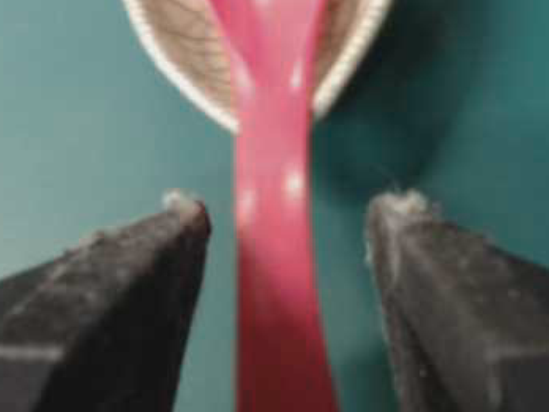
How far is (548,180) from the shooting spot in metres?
0.20

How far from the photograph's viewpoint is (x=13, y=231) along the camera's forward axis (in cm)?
22.9

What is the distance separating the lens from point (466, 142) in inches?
8.33

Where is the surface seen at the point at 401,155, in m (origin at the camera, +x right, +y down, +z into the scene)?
(0.027, -0.011, 0.214)

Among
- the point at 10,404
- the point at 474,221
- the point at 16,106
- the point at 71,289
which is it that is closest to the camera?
the point at 10,404

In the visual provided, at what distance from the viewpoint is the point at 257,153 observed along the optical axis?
0.17m

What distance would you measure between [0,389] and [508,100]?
152 millimetres

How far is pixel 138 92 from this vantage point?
23.8 cm

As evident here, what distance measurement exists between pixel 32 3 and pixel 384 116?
0.10 metres

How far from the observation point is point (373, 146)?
0.710 ft

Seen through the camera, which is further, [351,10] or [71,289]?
[351,10]

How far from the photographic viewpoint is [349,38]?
0.20m

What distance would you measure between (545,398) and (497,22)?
15.3cm

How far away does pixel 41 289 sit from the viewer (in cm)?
10.9

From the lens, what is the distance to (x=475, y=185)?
207 millimetres

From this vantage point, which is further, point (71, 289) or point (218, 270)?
point (218, 270)

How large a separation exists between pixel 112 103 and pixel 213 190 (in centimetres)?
3.6

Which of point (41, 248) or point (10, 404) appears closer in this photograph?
point (10, 404)

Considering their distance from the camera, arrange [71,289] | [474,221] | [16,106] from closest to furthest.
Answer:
1. [71,289]
2. [474,221]
3. [16,106]

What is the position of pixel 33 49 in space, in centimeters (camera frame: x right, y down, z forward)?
(-5.9, -3.8, 25.1)

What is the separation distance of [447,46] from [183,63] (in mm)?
58

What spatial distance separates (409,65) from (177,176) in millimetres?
56

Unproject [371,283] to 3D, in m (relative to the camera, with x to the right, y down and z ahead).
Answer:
(0.019, 0.015, 0.203)
